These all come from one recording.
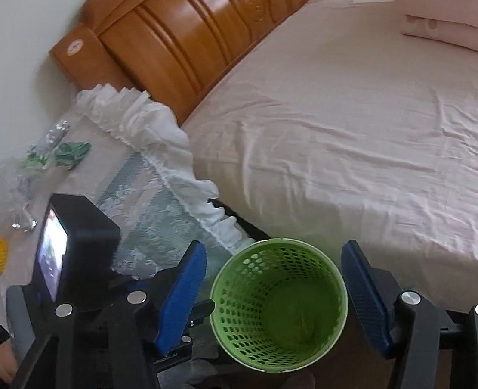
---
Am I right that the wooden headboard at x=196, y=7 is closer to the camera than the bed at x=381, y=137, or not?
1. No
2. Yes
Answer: 1
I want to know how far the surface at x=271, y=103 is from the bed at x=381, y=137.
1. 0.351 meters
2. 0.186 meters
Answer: 1
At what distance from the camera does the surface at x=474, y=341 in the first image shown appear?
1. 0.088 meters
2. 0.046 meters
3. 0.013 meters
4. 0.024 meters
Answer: 2
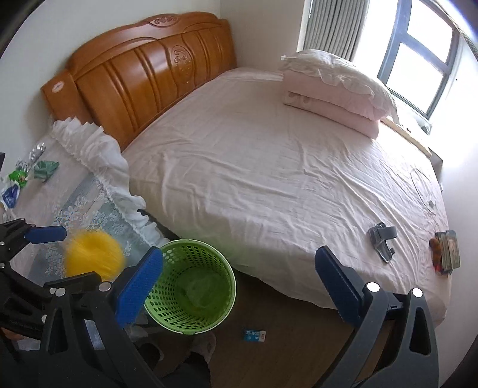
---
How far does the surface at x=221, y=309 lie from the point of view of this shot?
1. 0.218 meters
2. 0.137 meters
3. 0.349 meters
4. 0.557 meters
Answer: 4
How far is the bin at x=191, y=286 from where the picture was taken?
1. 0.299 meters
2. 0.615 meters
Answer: 2
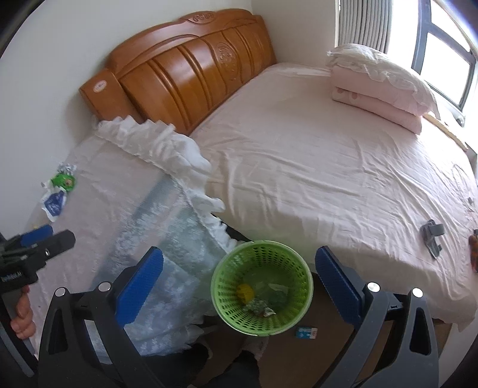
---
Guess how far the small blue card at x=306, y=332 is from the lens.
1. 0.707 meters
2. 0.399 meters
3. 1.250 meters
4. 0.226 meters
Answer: 1
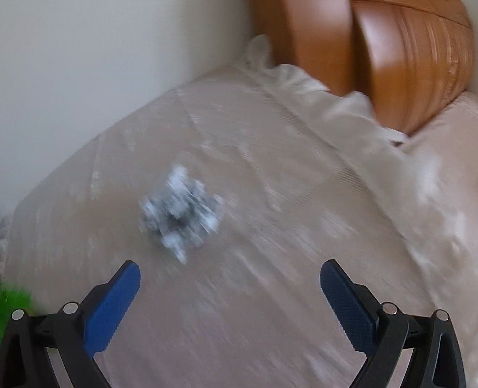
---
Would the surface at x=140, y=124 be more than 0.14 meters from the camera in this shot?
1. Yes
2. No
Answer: 1
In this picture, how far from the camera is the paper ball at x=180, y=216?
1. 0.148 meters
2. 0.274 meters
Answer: 1
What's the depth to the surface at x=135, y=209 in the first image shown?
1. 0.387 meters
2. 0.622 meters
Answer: 1
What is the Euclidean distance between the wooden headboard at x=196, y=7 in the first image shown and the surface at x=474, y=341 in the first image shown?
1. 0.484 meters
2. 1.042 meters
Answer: 2
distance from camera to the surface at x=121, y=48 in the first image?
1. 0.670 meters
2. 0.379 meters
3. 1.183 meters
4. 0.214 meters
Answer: 1
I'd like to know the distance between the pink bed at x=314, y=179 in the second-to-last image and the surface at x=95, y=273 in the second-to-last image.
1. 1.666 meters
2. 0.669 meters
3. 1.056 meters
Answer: 2
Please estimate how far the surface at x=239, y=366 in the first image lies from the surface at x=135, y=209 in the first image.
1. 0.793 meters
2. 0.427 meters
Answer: 1
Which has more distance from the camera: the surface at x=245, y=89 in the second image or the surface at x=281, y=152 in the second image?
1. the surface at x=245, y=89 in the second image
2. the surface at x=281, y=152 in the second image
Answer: 1
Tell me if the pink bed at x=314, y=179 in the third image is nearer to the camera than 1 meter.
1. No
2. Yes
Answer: 2
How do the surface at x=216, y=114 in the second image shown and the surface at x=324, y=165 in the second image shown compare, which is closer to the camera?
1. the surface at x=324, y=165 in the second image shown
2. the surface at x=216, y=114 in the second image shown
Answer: 1
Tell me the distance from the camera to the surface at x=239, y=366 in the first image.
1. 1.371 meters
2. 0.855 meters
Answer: 2
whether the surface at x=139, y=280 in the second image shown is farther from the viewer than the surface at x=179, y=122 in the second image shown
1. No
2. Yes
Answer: 1
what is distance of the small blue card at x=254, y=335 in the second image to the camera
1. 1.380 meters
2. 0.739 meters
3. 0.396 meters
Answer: 2
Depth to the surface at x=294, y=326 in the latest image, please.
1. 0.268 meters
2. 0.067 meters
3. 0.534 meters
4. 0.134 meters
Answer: 4
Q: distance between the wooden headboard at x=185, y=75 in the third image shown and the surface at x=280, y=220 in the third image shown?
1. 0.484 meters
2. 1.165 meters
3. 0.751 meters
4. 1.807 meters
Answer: 3
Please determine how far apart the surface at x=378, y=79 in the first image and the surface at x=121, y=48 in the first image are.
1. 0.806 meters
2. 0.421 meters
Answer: 1
